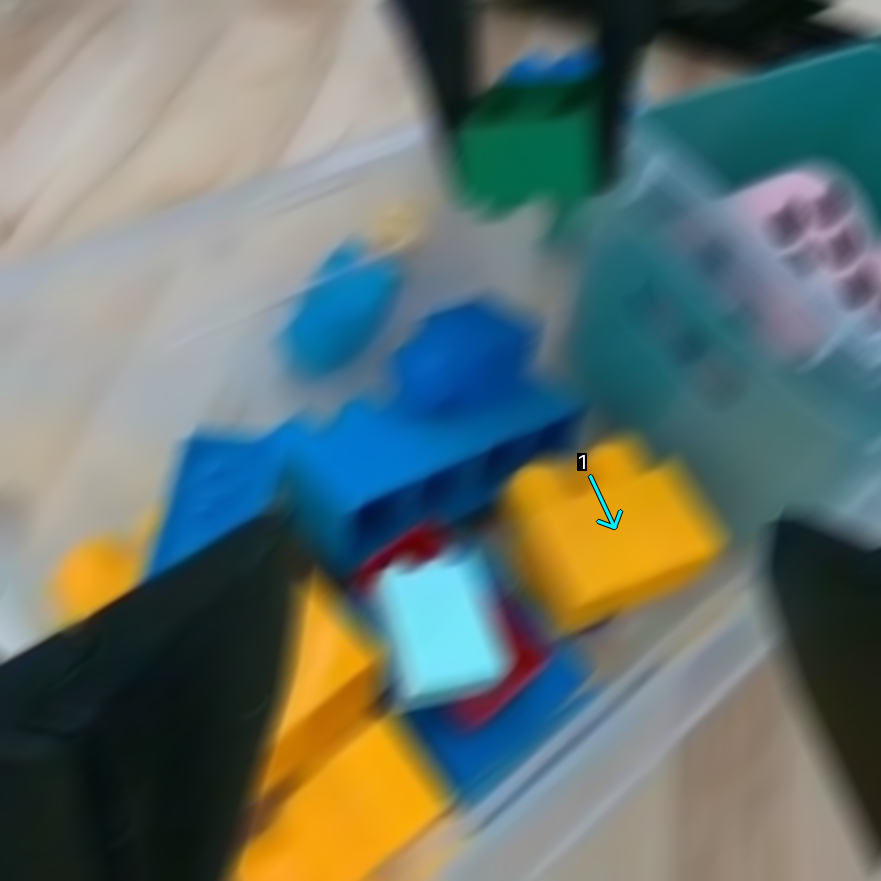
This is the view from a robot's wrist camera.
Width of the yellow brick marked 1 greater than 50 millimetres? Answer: Yes
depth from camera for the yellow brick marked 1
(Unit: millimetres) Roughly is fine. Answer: 315 millimetres
